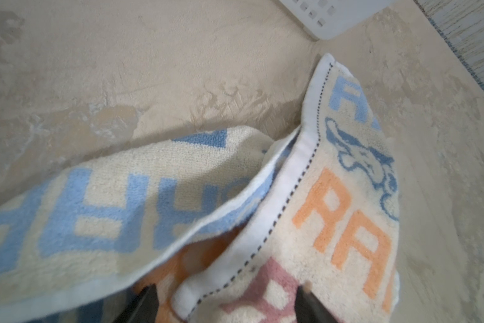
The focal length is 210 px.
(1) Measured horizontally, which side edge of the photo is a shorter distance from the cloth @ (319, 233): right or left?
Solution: right
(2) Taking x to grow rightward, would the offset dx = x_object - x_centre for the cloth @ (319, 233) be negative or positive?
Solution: positive
